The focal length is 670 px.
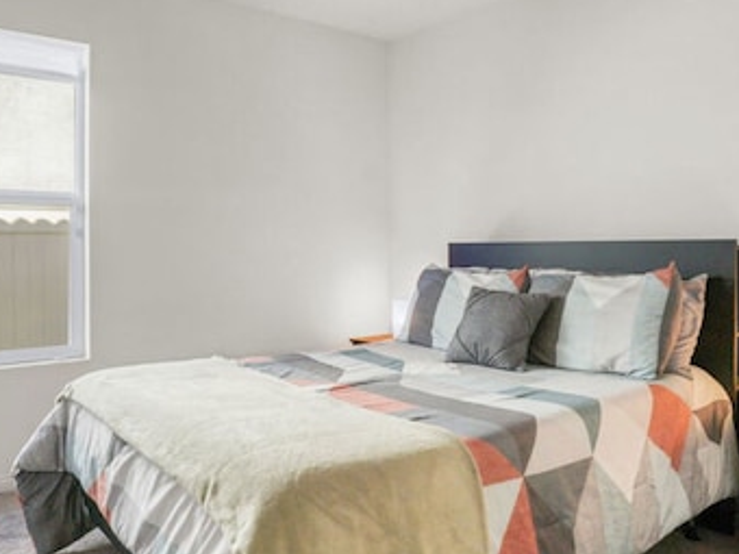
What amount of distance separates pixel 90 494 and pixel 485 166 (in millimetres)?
2735

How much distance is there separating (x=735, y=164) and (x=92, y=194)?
9.83 feet

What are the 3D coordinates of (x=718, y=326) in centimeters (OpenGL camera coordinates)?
(141, -20, -279)

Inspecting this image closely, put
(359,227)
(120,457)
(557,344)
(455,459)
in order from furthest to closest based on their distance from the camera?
(359,227) → (557,344) → (120,457) → (455,459)

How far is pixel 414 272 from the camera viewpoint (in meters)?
4.46

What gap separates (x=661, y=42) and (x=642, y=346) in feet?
4.93

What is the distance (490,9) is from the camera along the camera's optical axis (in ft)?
12.8

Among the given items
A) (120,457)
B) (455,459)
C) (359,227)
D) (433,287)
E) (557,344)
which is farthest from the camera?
(359,227)

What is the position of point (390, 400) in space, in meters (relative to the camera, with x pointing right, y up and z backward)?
(0.06, -0.39, -2.16)

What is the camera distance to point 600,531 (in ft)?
6.63

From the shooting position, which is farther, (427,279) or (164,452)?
(427,279)

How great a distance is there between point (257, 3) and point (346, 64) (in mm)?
760

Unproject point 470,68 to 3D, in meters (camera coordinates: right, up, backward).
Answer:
(0.60, 1.25, -4.02)

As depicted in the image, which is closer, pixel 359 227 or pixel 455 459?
pixel 455 459

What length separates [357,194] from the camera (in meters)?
4.46

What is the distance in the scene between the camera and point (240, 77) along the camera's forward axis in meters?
3.87

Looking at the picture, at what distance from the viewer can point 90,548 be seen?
2.55m

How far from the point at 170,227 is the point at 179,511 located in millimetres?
2223

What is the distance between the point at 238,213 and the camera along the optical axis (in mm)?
3893

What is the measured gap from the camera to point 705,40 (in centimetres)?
299

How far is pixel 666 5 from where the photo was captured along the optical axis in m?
3.11

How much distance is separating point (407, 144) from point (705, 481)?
8.93ft

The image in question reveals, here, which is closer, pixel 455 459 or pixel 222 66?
pixel 455 459
